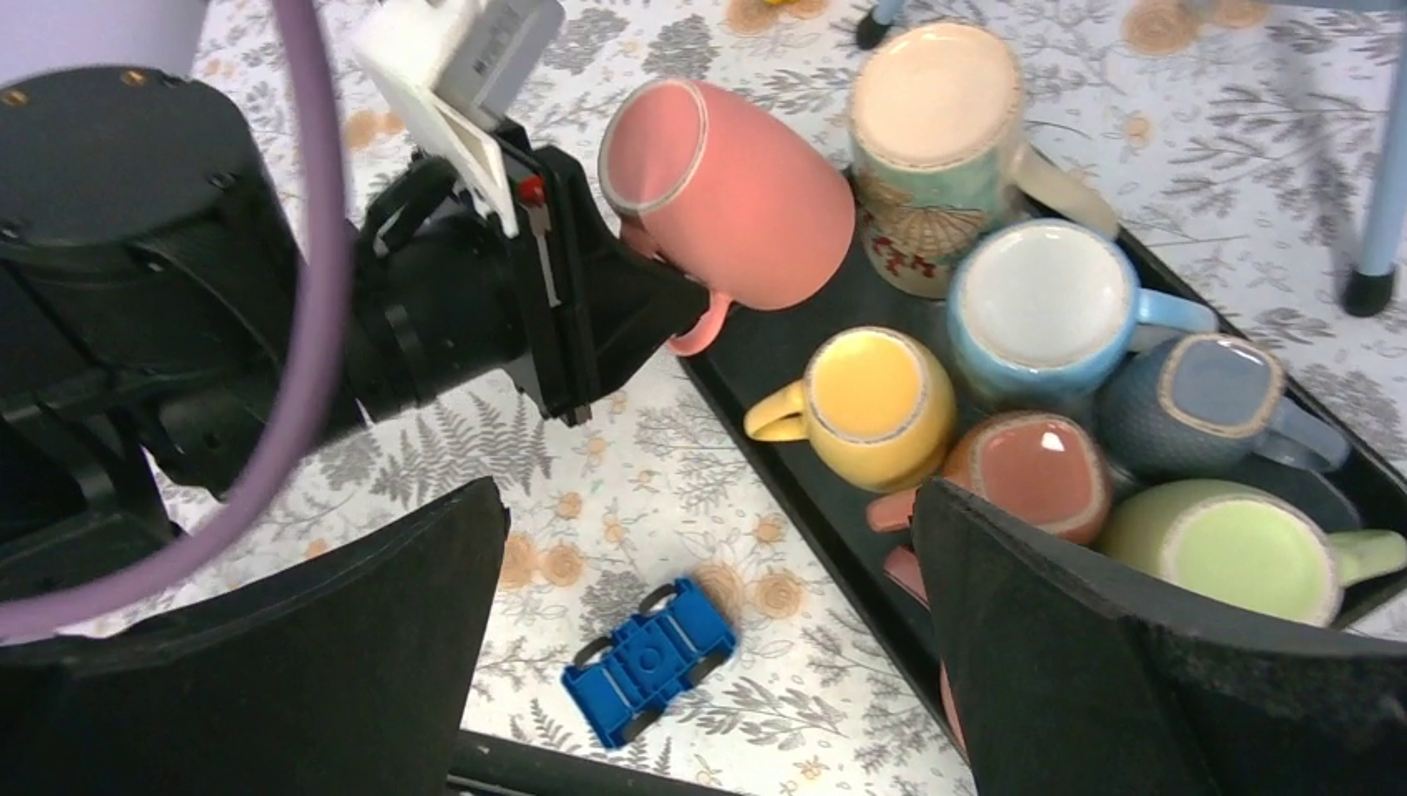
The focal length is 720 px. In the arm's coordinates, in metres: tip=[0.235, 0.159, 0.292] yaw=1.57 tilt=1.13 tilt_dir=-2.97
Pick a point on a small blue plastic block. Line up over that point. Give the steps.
Small blue plastic block: at (647, 660)
Spot straight below the gripper: (880, 544)
Gap right in the image ≈ -0.134 m
Gap up in the image ≈ -0.066 m
Image right, in the arm's axes = (cos(yaw), sin(yaw)) = (cos(1.57), sin(1.57)) = (0.001, 1.000)
Image up, in the arm's axes = (-sin(yaw), cos(yaw)) = (-1.000, 0.001)
Move = gap right * image right + gap up * image up = -0.134 * (0.001, 1.000) + (-0.066) * (-1.000, 0.001) = (0.066, -0.134) m
New position = tip + move = (0.235, 0.159) + (0.066, -0.134) = (0.301, 0.025) m
Distance to move = sqrt(0.066^2 + (-0.134)^2) = 0.149 m
Lined up before moving (within 0.02 m)? 0.149 >= 0.02, so no
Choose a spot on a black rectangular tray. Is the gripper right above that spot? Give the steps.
Black rectangular tray: at (780, 357)
Spot straight below the gripper: (880, 544)
Gap right in the image ≈ -0.056 m
Gap up in the image ≈ 0.117 m
Image right, in the arm's axes = (cos(yaw), sin(yaw)) = (cos(1.57), sin(1.57)) = (0.001, 1.000)
Image up, in the arm's axes = (-sin(yaw), cos(yaw)) = (-1.000, 0.001)
Move = gap right * image right + gap up * image up = -0.056 * (0.001, 1.000) + 0.117 * (-1.000, 0.001) = (-0.117, -0.056) m
New position = tip + move = (0.235, 0.159) + (-0.117, -0.056) = (0.118, 0.103) m
Distance to move = sqrt((-0.117)^2 + (-0.056)^2) = 0.130 m
Lined up (within 0.02 m)? 0.130 >= 0.02, so no
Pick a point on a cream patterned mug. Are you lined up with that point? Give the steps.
Cream patterned mug: at (938, 100)
Spot straight below the gripper: (880, 544)
Gap right in the image ≈ 0.052 m
Gap up in the image ≈ 0.184 m
Image right, in the arm's axes = (cos(yaw), sin(yaw)) = (cos(1.57), sin(1.57)) = (0.001, 1.000)
Image up, in the arm's axes = (-sin(yaw), cos(yaw)) = (-1.000, 0.001)
Move = gap right * image right + gap up * image up = 0.052 * (0.001, 1.000) + 0.184 * (-1.000, 0.001) = (-0.184, 0.052) m
New position = tip + move = (0.235, 0.159) + (-0.184, 0.052) = (0.051, 0.211) m
Distance to move = sqrt((-0.184)^2 + 0.052^2) = 0.191 m
Lined up (within 0.02 m)? 0.191 >= 0.02, so no
